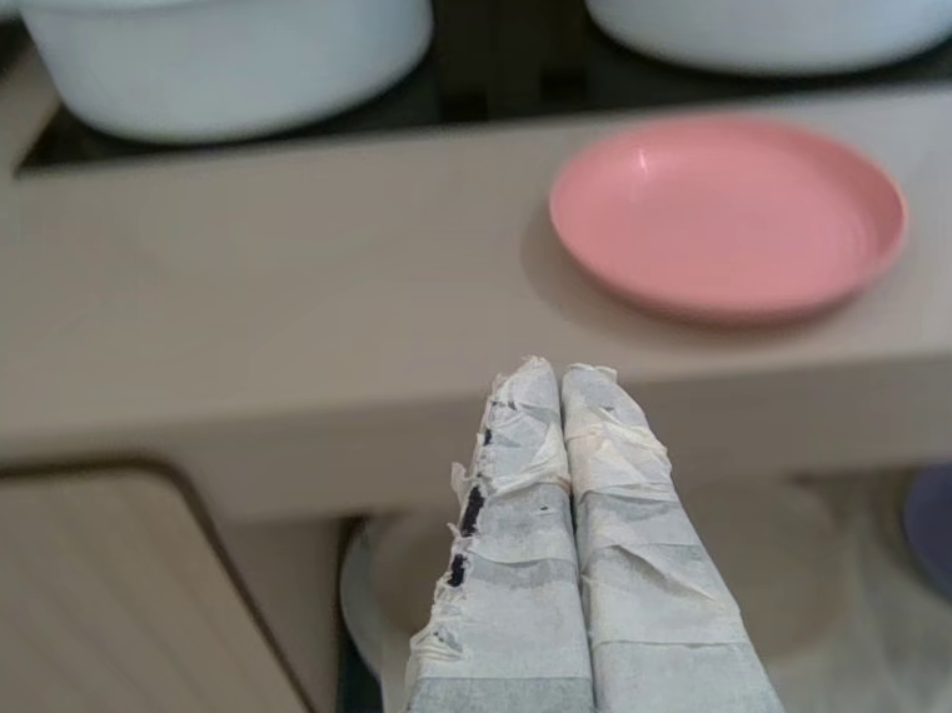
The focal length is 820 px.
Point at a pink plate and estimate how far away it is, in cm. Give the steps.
Pixel: (724, 214)
Edge pixels: (553, 219), (907, 219)
Span in pixels = 907 - 553 = 354 px
Actual span ~ 19.5 cm
Distance from the camera = focal length * actual span / span in pixels = 820 * 19.5 / 354 = 45.2 cm
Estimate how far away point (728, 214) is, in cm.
50.0
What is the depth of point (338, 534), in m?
0.845
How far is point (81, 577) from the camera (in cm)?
51.4
